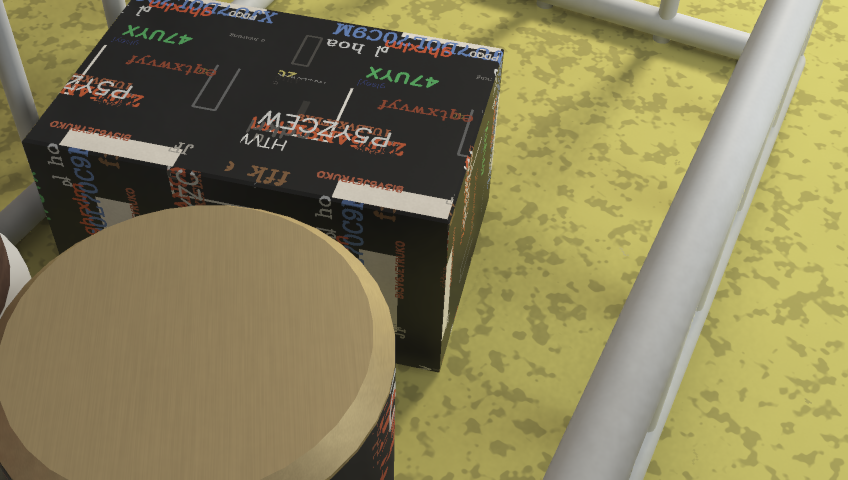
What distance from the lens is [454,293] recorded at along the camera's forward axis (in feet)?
1.03

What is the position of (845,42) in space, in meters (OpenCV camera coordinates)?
(0.179, -0.084, 0.441)

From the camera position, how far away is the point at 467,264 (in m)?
0.34

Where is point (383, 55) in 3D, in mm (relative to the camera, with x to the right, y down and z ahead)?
(-12, -56, 316)

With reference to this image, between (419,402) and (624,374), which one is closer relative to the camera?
(624,374)

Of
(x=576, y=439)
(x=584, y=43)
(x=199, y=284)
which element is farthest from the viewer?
(x=584, y=43)

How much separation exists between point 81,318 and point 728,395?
0.20 meters

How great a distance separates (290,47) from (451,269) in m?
0.09

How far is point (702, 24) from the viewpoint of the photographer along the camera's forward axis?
0.42 meters

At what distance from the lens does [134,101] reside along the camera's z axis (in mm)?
298

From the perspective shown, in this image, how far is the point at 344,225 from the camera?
27.9 centimetres

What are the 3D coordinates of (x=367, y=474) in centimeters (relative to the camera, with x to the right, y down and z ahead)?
(-1.0, 4.2, 18.7)

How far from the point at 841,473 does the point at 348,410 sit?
0.18 metres

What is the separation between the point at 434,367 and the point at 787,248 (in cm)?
13.4

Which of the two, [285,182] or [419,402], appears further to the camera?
[419,402]

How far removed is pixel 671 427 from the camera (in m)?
0.31

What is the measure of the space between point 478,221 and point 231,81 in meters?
0.09

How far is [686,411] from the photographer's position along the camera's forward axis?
1.017 ft

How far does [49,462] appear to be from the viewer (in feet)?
0.55

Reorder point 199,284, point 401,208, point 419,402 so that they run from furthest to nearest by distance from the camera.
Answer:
point 419,402, point 401,208, point 199,284

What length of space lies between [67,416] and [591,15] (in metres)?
0.32

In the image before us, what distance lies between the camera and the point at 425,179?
0.915ft

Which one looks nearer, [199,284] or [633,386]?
[633,386]
